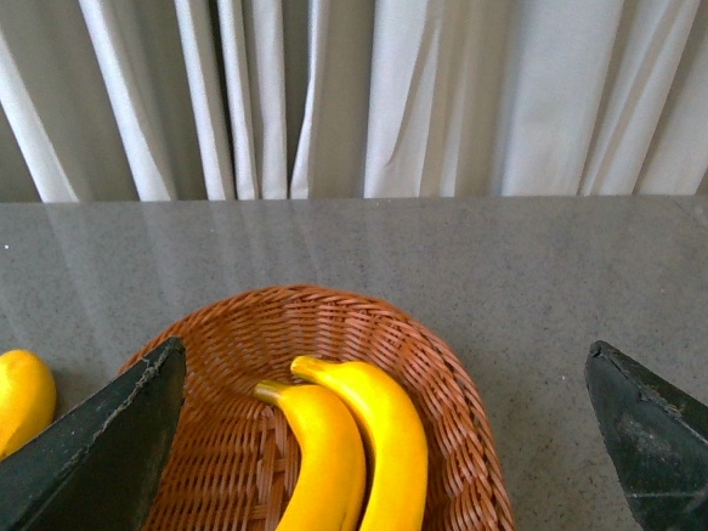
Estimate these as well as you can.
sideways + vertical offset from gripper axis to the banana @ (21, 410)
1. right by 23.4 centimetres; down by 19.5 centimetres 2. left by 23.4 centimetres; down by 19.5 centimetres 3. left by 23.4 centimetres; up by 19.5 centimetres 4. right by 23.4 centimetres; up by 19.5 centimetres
2. left by 23.4 centimetres; down by 19.5 centimetres
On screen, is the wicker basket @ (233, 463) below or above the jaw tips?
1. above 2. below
2. below
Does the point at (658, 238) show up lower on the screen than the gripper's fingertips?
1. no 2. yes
1. no
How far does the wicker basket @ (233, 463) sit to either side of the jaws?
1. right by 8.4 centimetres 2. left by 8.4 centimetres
2. left by 8.4 centimetres
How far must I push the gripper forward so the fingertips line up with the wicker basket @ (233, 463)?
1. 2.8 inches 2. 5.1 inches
2. 5.1 inches
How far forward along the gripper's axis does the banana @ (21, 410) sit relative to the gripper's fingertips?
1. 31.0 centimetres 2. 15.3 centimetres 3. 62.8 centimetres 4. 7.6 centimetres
2. 15.3 centimetres
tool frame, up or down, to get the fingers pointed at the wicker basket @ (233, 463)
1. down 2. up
1. down
